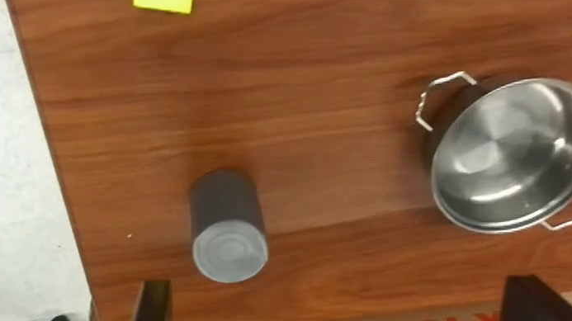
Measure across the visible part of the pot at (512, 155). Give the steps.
Real size ≈ 10.1 cm
Edges: (502, 234), (512, 80)
Apparent size = √((512 - 502)² + (234 - 80)²) = 154 px
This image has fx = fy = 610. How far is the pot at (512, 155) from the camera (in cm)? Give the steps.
Depth = focal length · real size / apparent size = 610 · 10.1 / 154 = 40.0 cm
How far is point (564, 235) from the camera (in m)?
0.443
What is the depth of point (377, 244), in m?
0.436
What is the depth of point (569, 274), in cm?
46.3
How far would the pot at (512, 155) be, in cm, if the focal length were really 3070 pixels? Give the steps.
Depth = focal length · real size / apparent size = 3070 · 10.1 / 154 = 201.3 cm
